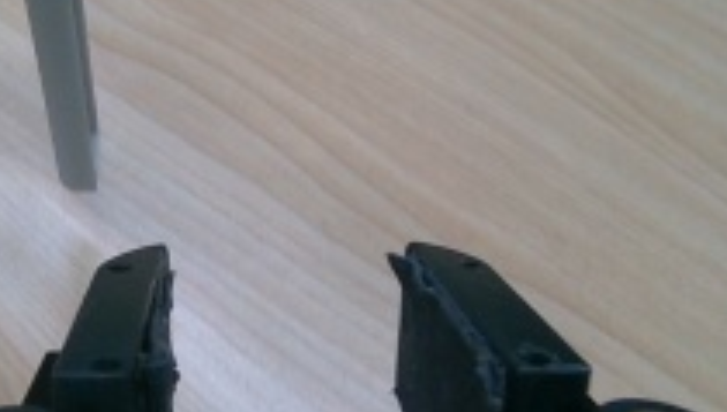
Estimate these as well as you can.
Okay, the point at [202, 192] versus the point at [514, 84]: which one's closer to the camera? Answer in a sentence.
Measured from the camera, the closer of the point at [202, 192] and the point at [514, 84] is the point at [202, 192].
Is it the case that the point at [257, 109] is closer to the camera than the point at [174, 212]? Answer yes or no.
No.
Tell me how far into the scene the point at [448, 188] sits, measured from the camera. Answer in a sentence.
Relative to the camera, the point at [448, 188] sits at a depth of 239 mm.
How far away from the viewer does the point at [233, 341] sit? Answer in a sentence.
Along the camera's viewing axis, the point at [233, 341] is 184 mm out.
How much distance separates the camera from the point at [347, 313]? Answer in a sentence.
The estimated depth of the point at [347, 313] from the camera is 199 mm.
